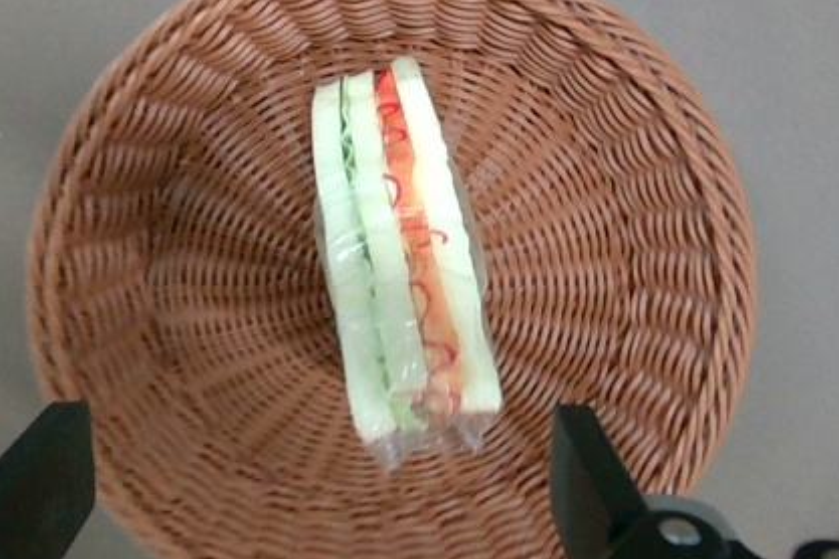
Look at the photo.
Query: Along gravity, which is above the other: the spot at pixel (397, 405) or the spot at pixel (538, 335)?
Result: the spot at pixel (397, 405)
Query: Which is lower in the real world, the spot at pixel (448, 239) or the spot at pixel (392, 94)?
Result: the spot at pixel (392, 94)
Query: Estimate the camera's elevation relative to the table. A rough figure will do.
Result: about 0.35 m
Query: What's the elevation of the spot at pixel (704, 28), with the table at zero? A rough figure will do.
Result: about 0.00 m
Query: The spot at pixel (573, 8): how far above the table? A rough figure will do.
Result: about 0.06 m
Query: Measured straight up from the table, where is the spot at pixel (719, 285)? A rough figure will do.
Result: about 0.05 m
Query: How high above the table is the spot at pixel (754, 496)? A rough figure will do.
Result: about 0.00 m
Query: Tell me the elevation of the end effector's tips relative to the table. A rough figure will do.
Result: about 0.20 m
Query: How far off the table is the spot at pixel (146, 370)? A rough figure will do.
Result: about 0.02 m
